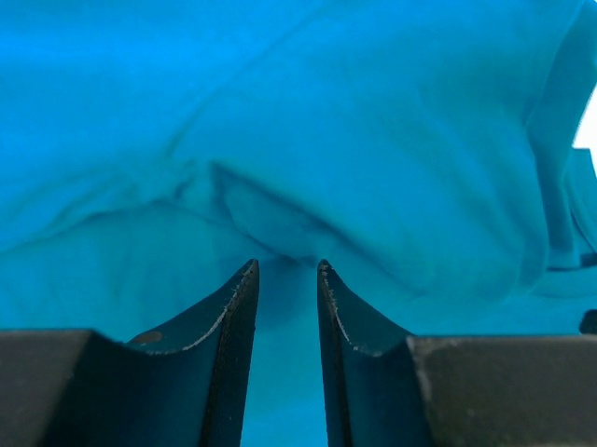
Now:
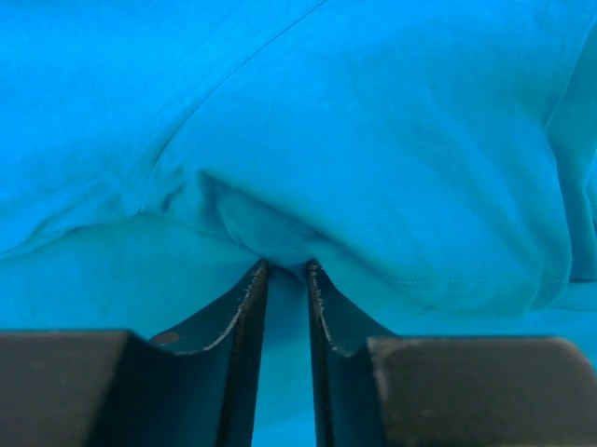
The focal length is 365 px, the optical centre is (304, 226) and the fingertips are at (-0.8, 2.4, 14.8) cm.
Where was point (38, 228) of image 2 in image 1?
[60, 214]
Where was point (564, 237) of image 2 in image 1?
[542, 228]
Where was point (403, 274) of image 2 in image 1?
[395, 260]
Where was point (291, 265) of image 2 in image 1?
[294, 254]
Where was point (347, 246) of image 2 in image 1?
[345, 234]
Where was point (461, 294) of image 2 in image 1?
[448, 279]
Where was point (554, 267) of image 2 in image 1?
[533, 255]
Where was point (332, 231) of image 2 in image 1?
[331, 219]
